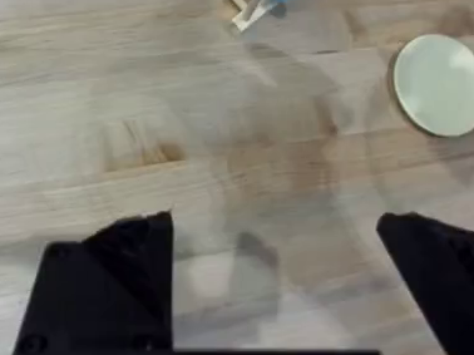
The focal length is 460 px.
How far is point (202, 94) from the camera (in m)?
0.44
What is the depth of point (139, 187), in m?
0.42
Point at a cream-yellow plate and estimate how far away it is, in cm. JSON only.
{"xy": [440, 74], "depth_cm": 49.4}
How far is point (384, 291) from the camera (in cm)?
44.6
